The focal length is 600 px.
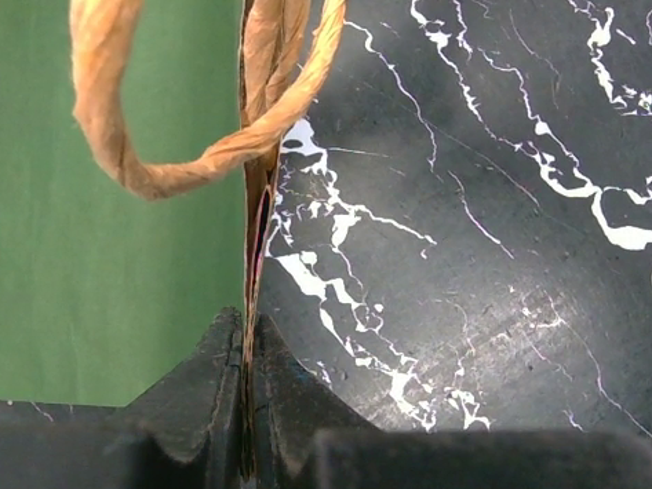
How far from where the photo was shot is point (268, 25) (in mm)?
113

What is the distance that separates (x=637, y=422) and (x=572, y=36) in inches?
7.73

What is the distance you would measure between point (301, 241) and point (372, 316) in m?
0.052

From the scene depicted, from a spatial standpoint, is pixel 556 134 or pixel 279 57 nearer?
pixel 279 57

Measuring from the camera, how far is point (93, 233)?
0.252 m

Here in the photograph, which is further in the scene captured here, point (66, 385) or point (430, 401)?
point (430, 401)

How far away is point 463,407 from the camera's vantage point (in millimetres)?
306

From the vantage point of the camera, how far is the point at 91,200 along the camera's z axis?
9.90 inches

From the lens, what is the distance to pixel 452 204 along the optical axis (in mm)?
313

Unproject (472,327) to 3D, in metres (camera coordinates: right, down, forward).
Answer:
(0.072, 0.042, 0.309)

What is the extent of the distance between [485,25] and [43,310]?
0.264 metres

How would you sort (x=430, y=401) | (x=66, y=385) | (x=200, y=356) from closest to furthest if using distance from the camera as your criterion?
(x=200, y=356) < (x=66, y=385) < (x=430, y=401)

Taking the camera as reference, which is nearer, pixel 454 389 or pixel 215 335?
pixel 215 335

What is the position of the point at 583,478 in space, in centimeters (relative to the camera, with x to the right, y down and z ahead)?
(1.4, 1.3, 3.3)

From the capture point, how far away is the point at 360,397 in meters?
0.304

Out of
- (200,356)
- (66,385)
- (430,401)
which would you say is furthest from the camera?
(430,401)

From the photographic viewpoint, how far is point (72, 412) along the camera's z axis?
29.5 centimetres

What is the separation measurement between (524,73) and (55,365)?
0.274m

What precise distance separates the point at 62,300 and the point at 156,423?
0.211 meters

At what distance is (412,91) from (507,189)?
0.228 feet

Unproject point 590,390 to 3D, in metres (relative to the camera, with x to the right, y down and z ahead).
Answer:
(0.130, 0.072, 0.310)

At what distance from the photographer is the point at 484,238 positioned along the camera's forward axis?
0.312 metres

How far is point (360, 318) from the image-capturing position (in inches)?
12.07
